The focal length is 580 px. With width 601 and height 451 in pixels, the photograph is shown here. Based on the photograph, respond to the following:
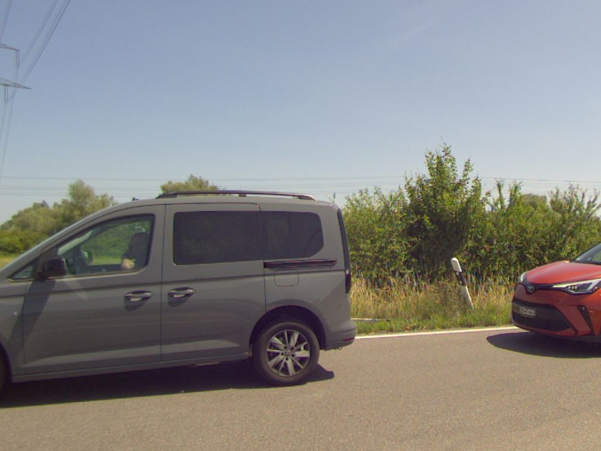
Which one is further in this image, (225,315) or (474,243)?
(474,243)

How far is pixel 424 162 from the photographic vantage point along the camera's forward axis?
1921 centimetres

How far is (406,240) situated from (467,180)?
2851mm

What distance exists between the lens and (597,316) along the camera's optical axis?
6.76 meters

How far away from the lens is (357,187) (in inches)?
802

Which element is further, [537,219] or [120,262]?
[537,219]

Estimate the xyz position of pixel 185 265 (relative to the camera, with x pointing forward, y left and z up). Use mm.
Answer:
(5554, 1045, -353)

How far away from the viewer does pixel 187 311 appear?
5501mm

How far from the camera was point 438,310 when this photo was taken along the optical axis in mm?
9516

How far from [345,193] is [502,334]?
33.8ft

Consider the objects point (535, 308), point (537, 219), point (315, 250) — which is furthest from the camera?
point (537, 219)

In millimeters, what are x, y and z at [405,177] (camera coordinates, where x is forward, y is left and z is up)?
(19753, -3621, 1586)

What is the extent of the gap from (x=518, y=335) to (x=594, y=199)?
1427cm

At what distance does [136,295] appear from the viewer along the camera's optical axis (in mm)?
5418

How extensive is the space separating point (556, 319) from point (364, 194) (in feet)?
41.7

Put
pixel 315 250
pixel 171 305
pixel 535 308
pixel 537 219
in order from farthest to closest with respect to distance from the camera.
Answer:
pixel 537 219 > pixel 535 308 > pixel 315 250 > pixel 171 305

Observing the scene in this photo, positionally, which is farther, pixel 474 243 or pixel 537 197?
pixel 537 197

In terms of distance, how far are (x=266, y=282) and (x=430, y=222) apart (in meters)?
13.8

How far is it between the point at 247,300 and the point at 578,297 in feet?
13.4

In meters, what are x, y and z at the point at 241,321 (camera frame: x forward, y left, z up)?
(5.65, 0.55, -0.88)

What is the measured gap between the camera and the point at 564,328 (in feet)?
22.8

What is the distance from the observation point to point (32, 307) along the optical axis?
5.24 meters

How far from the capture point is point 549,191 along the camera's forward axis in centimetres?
1967
